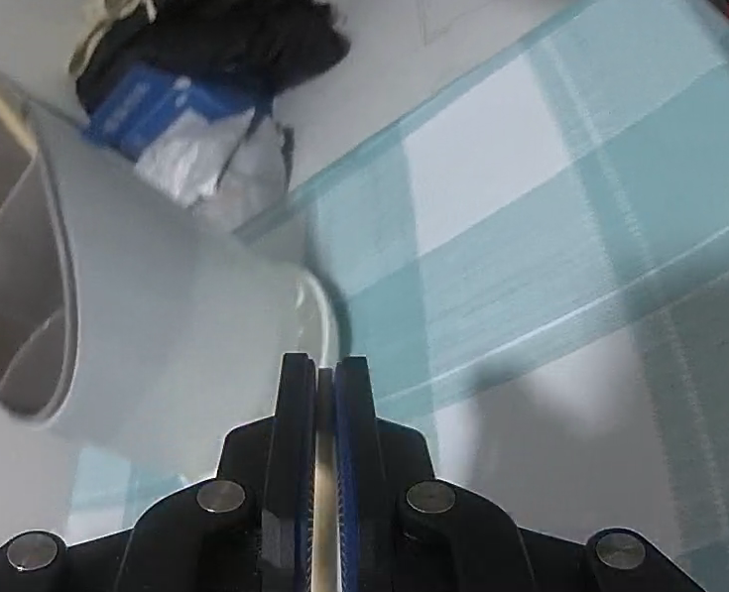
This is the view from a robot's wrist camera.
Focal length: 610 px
Input: Which is further off, the bench at x=660, y=242 or the point at x=347, y=479?
Output: The bench at x=660, y=242.
Input: How far is it from the bench at x=660, y=242 over to the point at x=171, y=315? A rough figure will do.
Output: 163 millimetres.
Input: Say the depth of the point at x=555, y=250. A rough figure will do.
Output: 206 millimetres.
